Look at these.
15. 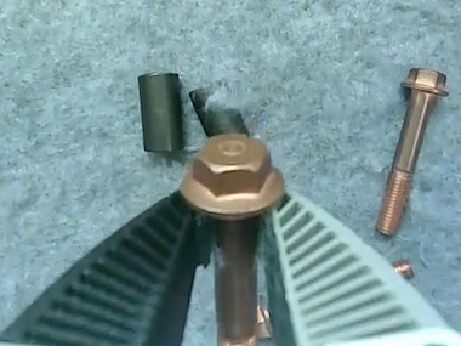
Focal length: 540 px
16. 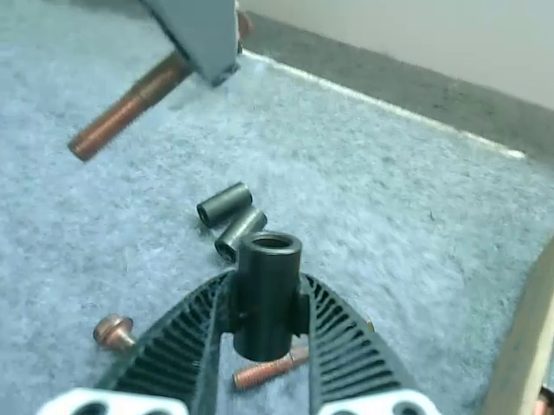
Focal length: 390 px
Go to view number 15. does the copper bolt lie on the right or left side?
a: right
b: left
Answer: a
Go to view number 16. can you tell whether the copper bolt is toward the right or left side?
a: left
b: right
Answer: a
